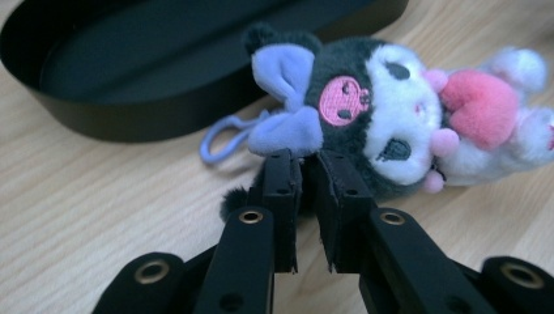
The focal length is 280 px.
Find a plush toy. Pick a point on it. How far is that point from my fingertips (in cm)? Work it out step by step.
Where the fingertips would meet: pixel (301, 176), depth ≈ 11.4 cm
Plush toy: pixel (505, 128), depth ≈ 8.8 cm
Ahead = object depth - fingertip depth = 8.8 - 11.4 = -2.6 cm
Right of the fingertips ≈ 6.2 cm
Down from the fingertips ≈ -1.6 cm
Total distance = √(ahead² + right² + down²) = √((-2.6)² + 6.2² + (-1.6)²) = 6.9 cm
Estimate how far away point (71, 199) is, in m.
0.134
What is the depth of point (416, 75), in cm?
9.5
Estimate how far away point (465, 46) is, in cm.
19.8
